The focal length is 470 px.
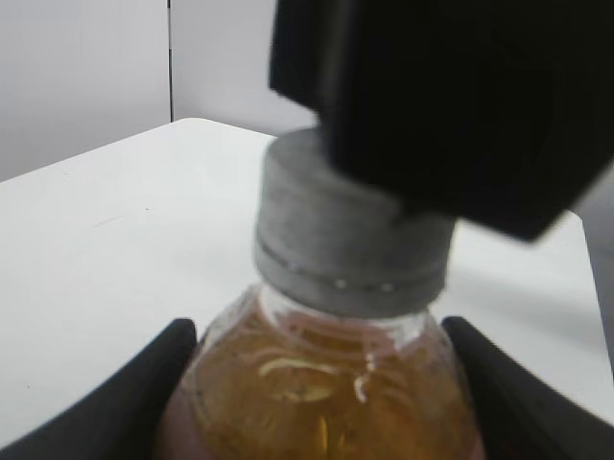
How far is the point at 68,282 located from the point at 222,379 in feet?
1.082

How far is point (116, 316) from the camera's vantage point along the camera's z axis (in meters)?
0.333

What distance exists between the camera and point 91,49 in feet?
1.970

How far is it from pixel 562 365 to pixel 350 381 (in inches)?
12.21

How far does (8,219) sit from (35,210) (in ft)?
0.084

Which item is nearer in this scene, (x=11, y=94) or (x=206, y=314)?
(x=206, y=314)

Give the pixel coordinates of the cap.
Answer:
(336,240)

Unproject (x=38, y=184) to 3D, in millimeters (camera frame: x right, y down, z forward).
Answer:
(-285, -32, 505)

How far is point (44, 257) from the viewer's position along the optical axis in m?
0.388

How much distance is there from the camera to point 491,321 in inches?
14.22

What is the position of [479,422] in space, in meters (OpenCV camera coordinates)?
(0.033, 0.040, 0.092)

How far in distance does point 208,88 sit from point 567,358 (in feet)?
1.920

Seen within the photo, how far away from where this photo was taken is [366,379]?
3.01 inches

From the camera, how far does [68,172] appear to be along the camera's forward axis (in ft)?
1.759

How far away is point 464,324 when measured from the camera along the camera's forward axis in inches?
4.40

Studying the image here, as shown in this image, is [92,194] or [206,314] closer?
[206,314]

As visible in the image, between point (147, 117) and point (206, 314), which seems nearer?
point (206, 314)

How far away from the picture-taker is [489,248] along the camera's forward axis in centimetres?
46.1
